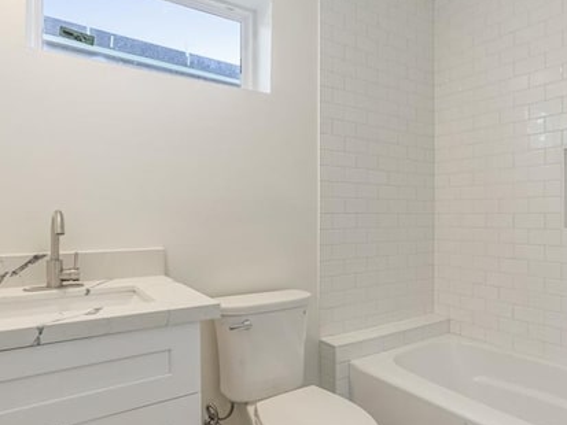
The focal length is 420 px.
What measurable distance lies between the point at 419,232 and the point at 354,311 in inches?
25.9

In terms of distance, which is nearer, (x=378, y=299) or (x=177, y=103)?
(x=177, y=103)

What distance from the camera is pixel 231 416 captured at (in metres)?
1.85

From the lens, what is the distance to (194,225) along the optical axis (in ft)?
5.80

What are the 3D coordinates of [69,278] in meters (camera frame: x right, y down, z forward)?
(-0.70, 0.22, 1.44)

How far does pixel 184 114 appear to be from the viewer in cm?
175

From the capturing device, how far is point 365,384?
1925mm

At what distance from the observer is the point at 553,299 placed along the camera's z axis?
1.96m

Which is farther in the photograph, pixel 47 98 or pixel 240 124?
pixel 240 124

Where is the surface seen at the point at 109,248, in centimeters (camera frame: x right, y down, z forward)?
(-64, 14, 160)

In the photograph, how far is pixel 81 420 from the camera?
99 centimetres

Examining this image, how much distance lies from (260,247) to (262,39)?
0.99m

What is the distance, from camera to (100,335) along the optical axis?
100 centimetres

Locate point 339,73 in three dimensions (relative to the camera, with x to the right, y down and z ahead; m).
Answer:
(0.30, -0.72, 2.16)

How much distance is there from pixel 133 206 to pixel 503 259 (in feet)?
6.14

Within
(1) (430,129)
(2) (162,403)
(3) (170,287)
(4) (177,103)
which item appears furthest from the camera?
(1) (430,129)

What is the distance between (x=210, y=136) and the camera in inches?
71.1

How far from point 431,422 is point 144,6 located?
2.11 meters

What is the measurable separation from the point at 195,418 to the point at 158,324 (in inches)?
11.5

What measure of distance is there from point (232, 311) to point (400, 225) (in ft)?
3.87

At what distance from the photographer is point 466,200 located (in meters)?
2.37

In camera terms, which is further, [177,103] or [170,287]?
[177,103]

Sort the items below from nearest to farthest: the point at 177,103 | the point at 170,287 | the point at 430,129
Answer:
the point at 170,287
the point at 177,103
the point at 430,129
